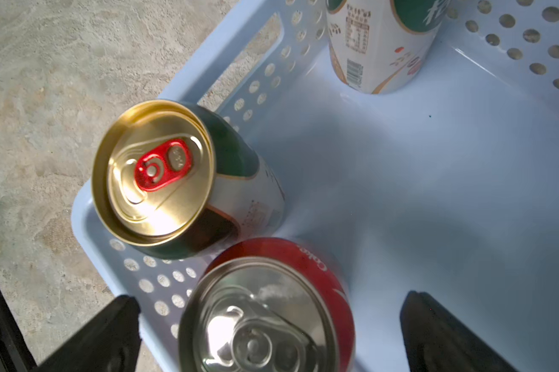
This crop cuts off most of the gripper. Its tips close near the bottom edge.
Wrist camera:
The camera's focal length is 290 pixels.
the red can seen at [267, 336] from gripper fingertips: 0.6cm.
